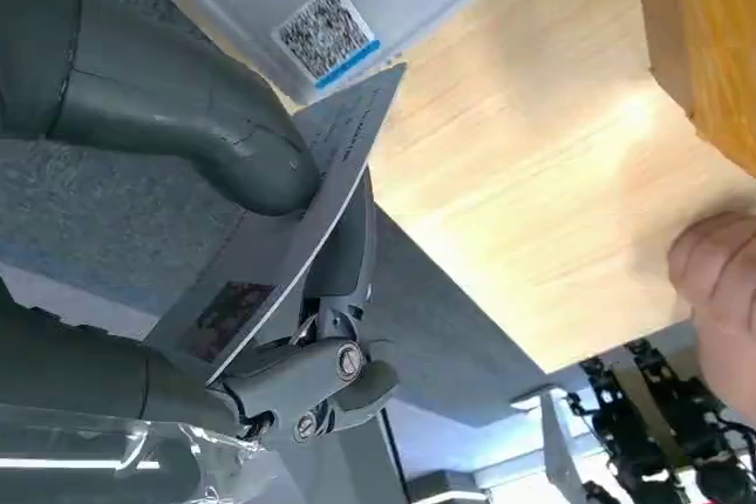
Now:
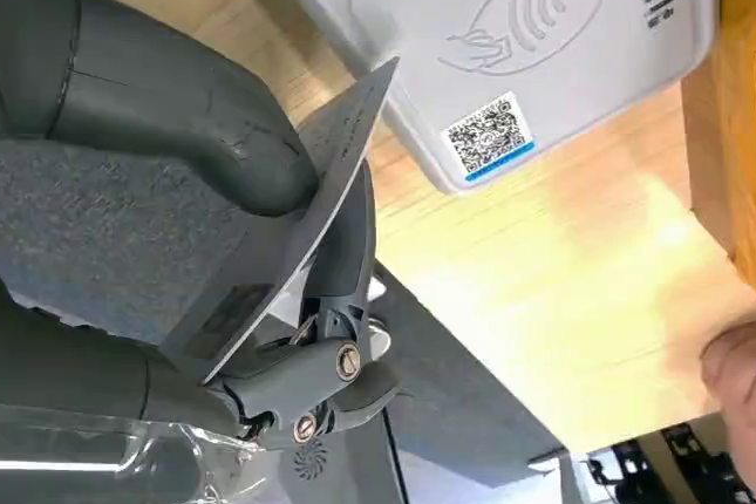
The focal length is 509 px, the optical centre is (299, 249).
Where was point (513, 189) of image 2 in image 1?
[449, 40]
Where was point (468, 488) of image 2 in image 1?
[453, 429]
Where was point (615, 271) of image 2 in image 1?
[572, 151]
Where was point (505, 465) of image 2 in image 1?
[488, 406]
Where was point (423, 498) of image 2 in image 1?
[411, 441]
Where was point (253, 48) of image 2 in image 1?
out of view
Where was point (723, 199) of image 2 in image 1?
[679, 37]
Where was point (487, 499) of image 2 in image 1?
[472, 439]
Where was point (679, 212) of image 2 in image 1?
[637, 74]
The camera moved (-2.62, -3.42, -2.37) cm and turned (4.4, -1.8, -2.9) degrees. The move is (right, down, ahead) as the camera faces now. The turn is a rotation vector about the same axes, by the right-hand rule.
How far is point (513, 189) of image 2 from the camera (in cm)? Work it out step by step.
In image 1: (449, 40)
Lens distortion: small
Corrected for the turn = (449, 40) rotated by (-4.4, 1.8, 2.9) degrees = (471, 91)
Shift in y = 91 - 189 = -98 px
Pixels from centre = 91 - 249 = -158 px
Depth = (focal length * move down - pixels from centre * move ahead) / shift = (509 * (-3.42) - (-158) * (-2.37)) / (-98) = (-1740.78 - 374.46) / (-98) = -2115.24 / (-98) = 21.6 cm
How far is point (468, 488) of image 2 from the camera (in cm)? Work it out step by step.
In image 1: (453, 429)
Lens distortion: small
Corrected for the turn = (453, 429) rotated by (-4.4, 1.8, 2.9) degrees = (465, 485)
Shift in x = 465 - 468 = -3 px, too small to triangulate
Depth: about 355.0 cm
